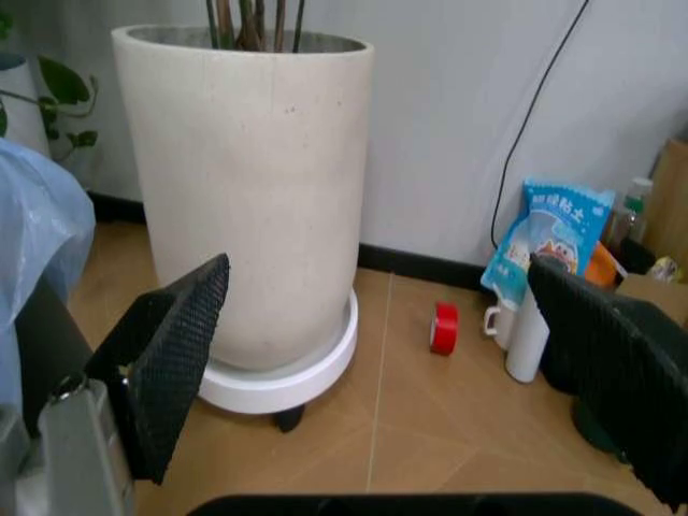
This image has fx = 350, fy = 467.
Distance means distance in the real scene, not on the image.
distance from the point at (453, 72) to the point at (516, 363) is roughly 55.0 centimeters
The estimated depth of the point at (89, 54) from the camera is 103.0 centimeters.
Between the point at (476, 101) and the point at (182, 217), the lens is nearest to the point at (182, 217).
